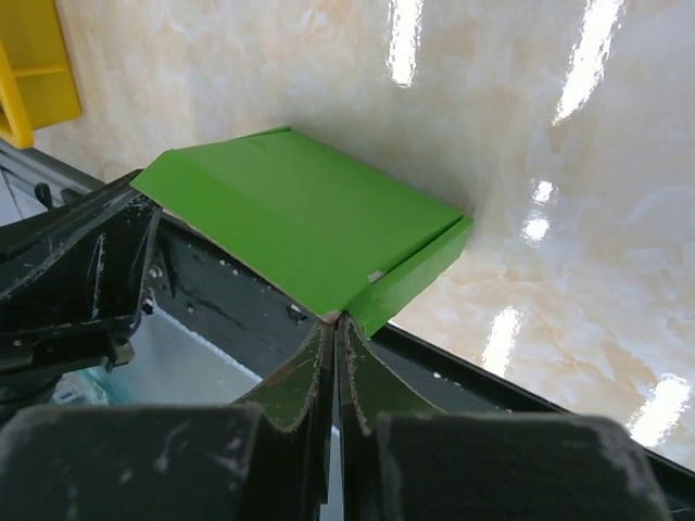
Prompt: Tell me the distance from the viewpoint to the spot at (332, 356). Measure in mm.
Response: approximately 106mm

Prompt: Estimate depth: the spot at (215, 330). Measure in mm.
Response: approximately 419mm

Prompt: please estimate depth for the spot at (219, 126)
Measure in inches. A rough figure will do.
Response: approximately 11in

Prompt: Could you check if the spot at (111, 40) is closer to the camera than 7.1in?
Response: no

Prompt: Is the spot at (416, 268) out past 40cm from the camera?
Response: no

